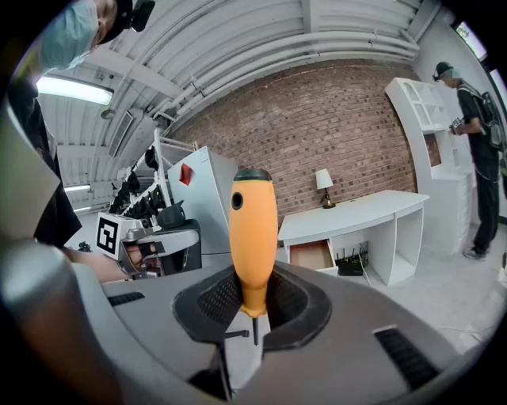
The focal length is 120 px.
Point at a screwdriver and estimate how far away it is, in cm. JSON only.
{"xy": [254, 236], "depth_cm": 6.9}
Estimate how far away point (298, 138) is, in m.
1.194
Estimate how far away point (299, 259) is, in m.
0.835
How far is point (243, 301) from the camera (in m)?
0.087
